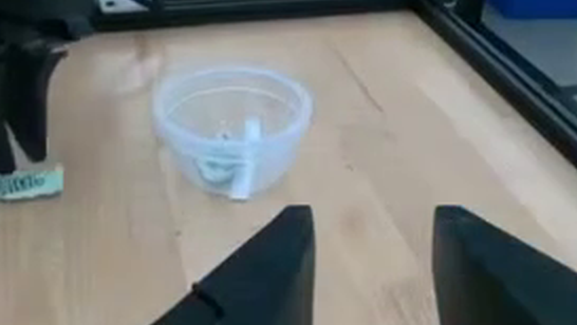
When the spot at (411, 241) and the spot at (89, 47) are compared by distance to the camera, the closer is the spot at (411, 241).
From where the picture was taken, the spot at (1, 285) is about 0.39 m away.
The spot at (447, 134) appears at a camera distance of 0.54 m.
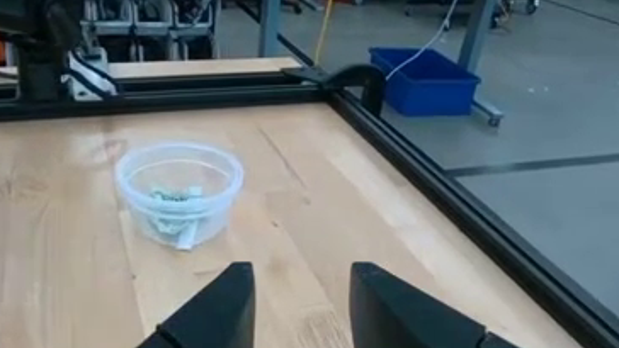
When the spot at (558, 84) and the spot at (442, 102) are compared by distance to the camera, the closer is the spot at (442, 102).
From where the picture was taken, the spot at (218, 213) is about 0.44 m away.
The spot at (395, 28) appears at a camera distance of 4.35 m.
